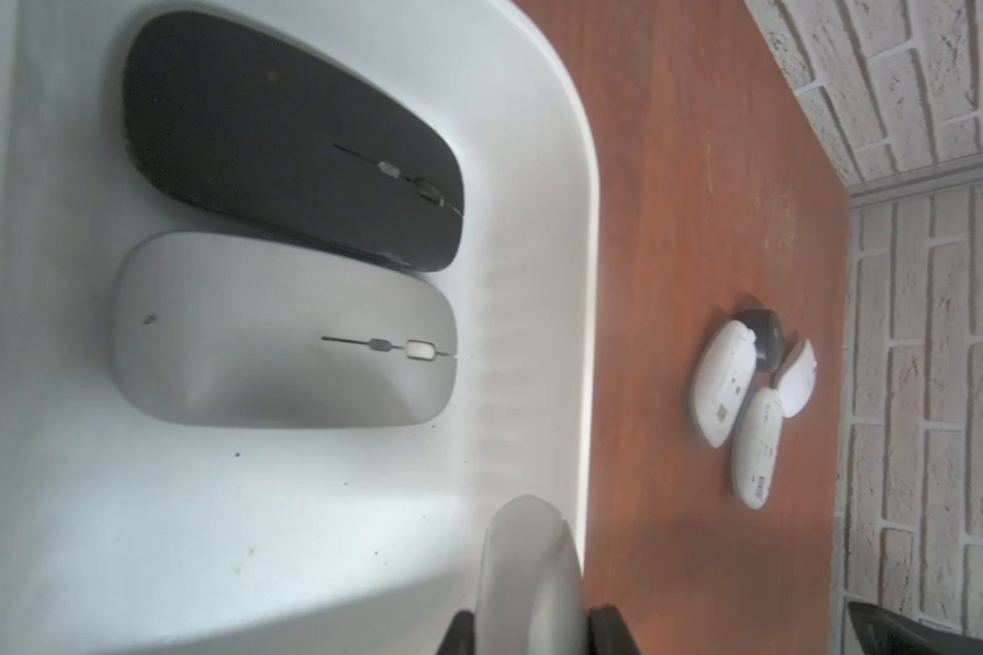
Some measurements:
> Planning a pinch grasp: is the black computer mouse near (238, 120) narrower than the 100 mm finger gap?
yes
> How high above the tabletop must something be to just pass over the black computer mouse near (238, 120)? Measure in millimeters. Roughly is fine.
24 mm
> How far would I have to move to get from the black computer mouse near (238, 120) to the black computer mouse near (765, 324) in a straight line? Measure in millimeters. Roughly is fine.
419 mm
